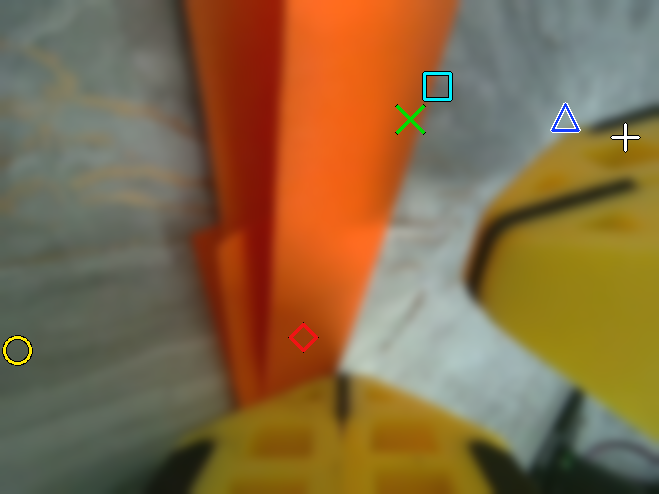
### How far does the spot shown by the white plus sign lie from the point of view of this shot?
I'd estimate 71 mm.

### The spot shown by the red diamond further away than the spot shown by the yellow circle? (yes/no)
yes

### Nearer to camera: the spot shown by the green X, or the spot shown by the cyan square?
The spot shown by the green X is nearer the lens.

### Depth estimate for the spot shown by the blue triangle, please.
Estimated at 189 mm.

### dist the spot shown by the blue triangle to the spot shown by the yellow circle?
Approximately 216 mm.

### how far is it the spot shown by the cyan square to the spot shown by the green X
The distance is about 40 mm.

